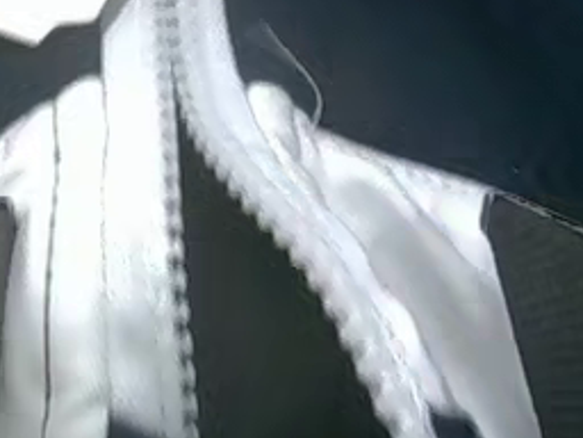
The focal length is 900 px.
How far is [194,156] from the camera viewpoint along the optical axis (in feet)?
0.359

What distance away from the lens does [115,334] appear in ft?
0.322

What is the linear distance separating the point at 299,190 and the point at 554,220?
0.030 metres

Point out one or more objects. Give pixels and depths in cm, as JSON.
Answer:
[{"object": "white-edged zipper", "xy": [301, 229], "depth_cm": 10.4}]

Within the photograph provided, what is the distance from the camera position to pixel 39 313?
3.89 inches

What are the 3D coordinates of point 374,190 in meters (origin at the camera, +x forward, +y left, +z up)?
(0.117, -0.010, 0.004)

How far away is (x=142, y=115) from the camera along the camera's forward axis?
110mm

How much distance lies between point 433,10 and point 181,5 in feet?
0.115

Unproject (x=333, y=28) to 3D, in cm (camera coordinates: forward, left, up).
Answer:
(12.6, -0.6, 2.7)

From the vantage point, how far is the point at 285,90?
0.121 metres

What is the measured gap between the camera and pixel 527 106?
121 mm

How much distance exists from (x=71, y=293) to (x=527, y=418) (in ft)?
0.167

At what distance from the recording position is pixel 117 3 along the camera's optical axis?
11.6 cm

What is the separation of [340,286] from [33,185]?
38 millimetres

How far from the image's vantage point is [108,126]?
10.9 cm
